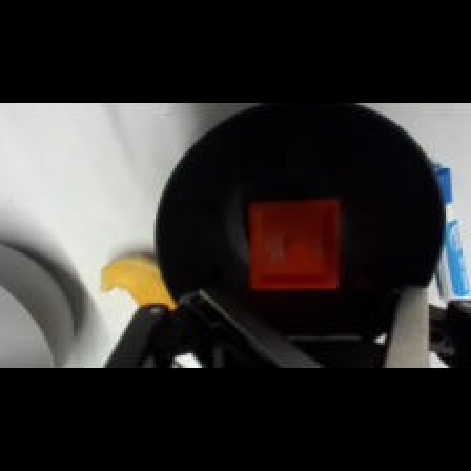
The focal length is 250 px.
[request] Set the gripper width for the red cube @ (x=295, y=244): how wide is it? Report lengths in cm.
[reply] Around 5.5cm, I'd say.
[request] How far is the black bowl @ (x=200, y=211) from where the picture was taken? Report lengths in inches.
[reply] Roughly 7.2in from the viewpoint.
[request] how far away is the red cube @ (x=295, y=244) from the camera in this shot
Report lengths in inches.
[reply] Depth: 6.5in.
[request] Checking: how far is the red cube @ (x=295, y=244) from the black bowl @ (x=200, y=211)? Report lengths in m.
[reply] Somewhere around 0.070m.
